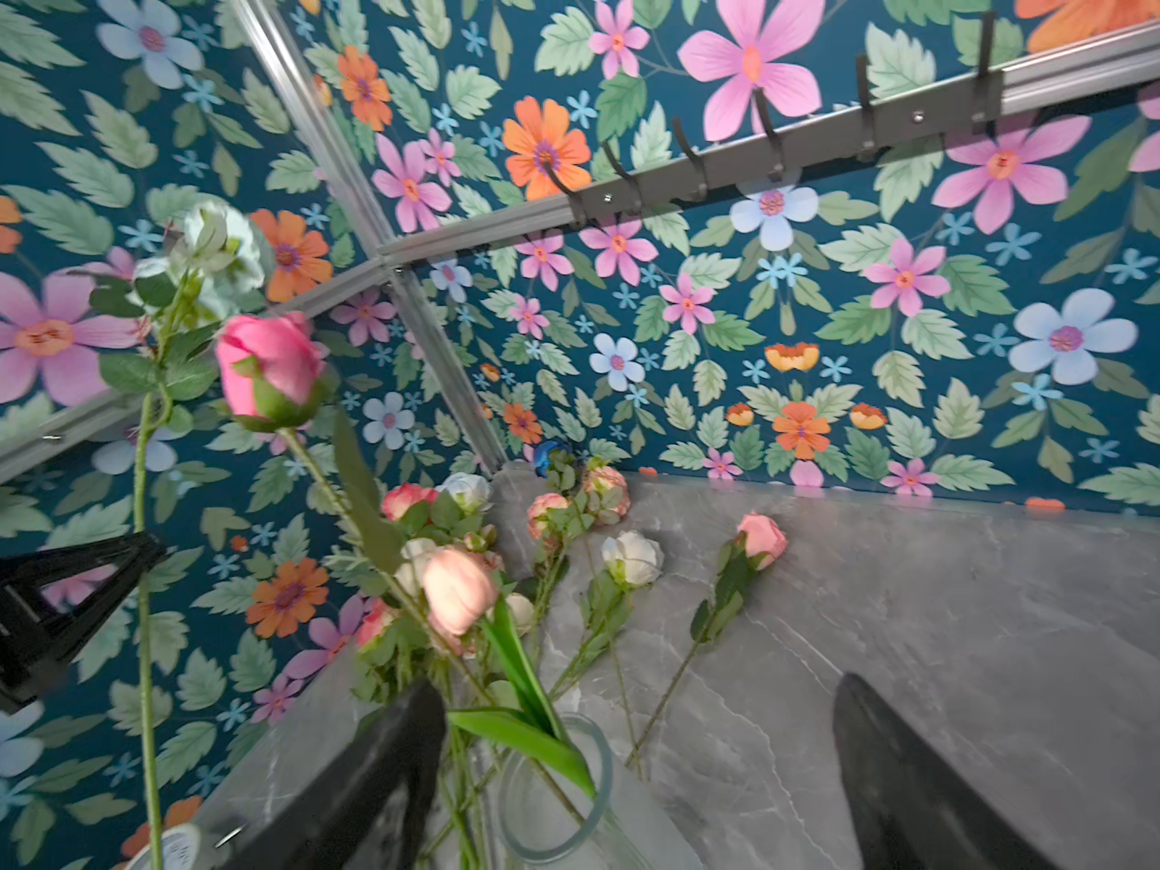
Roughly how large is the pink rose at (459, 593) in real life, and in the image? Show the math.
Actual size ≈ 3.7 cm
Edges: (428, 562), (480, 615)
Size in the image = √((480 − 428)² + (615 − 562)²) = 74 px
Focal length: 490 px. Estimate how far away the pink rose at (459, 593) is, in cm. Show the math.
Distance from the camera = focal length × actual size / size in the image = 490 × 3.7 / 74 = 24.5 cm
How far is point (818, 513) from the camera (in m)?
0.60
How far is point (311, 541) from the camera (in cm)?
71.6
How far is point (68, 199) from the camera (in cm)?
50.6
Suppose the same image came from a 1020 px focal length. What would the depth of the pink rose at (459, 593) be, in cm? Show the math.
Distance from the camera = focal length × actual size / size in the image = 1020 × 3.7 / 74 = 51.0 cm
